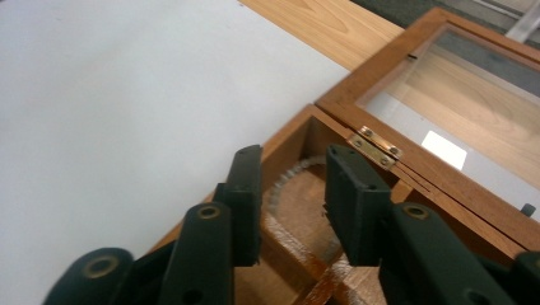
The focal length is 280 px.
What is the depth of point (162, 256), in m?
0.067
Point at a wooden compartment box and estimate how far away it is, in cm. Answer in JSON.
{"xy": [468, 206], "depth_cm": 12.8}
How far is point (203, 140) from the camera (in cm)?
21.0
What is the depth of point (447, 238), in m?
0.062
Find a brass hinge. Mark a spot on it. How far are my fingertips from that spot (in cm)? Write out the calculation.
Where the fingertips would meet: pixel (291, 168), depth ~ 11.2 cm
Brass hinge: pixel (366, 141), depth ~ 14.5 cm
Ahead = object depth - fingertip depth = 14.5 - 11.2 = 3.3 cm
Right of the fingertips ~ 4.2 cm
Down from the fingertips ~ -1.2 cm
Straight-line distance = sqrt(ahead**2 + right**2 + down**2) = sqrt(3.3**2 + 4.2**2 + (-1.2)**2) = 5.5 cm
